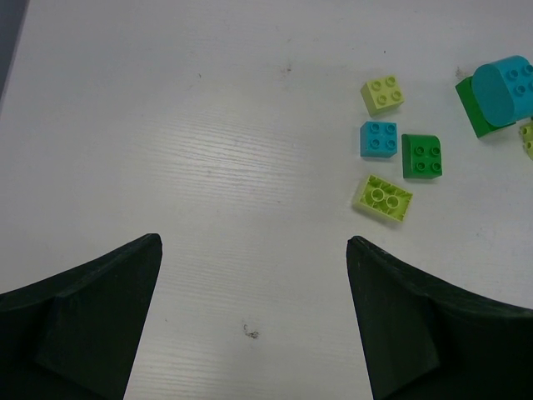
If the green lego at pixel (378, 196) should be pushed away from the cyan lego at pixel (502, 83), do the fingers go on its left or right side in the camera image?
right
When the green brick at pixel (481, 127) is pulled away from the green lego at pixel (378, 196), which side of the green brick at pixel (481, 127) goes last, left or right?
left
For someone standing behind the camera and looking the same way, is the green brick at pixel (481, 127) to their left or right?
right
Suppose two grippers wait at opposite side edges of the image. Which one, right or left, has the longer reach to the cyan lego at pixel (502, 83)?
left
